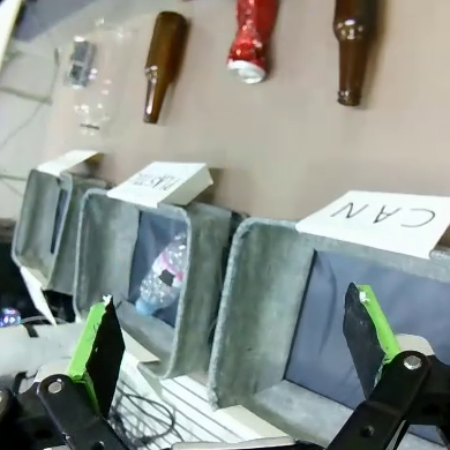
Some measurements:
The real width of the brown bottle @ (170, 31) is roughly 5.5 cm.
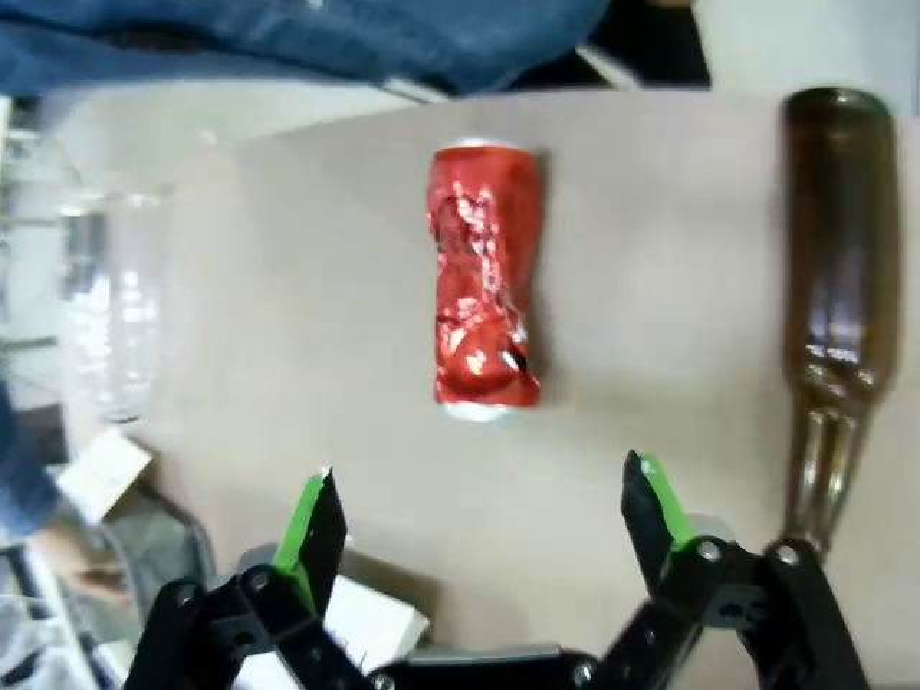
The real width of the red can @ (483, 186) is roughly 4.3 cm.
